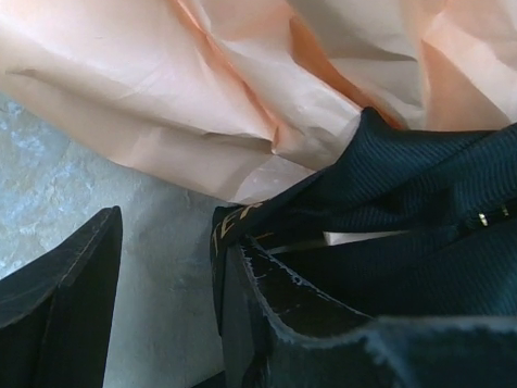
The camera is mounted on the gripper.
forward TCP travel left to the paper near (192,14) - 0.2 inches
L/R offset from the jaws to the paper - 0.3 inches right
